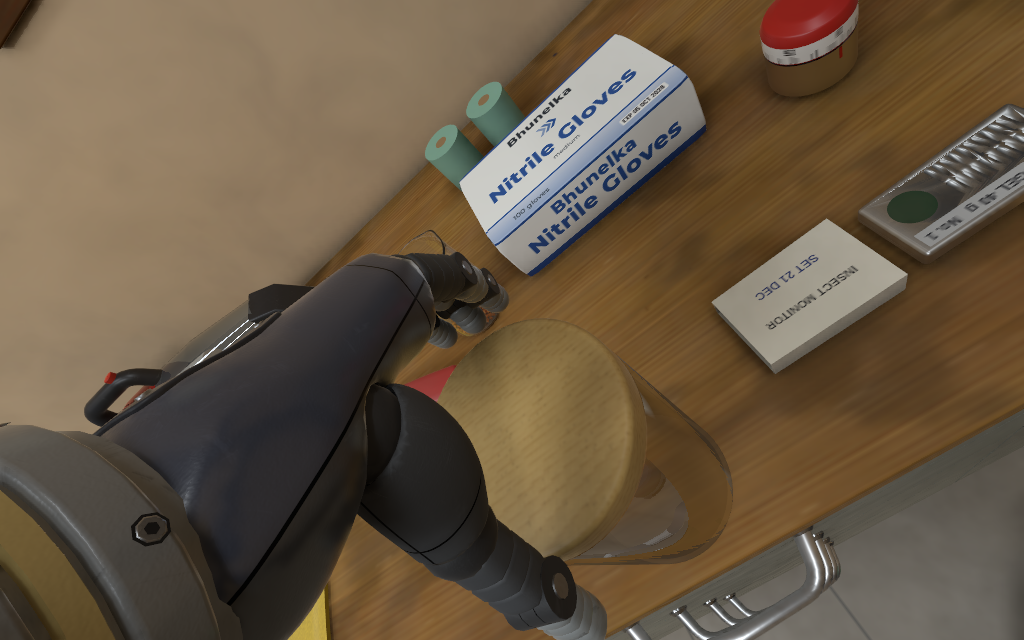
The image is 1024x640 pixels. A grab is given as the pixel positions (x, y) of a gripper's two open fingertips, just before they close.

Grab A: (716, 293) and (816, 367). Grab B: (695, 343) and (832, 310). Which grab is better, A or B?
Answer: A

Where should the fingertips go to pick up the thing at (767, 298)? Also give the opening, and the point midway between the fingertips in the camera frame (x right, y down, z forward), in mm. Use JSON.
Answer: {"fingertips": [[759, 262], [852, 344]], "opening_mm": 83, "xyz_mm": [196, -14, 307]}

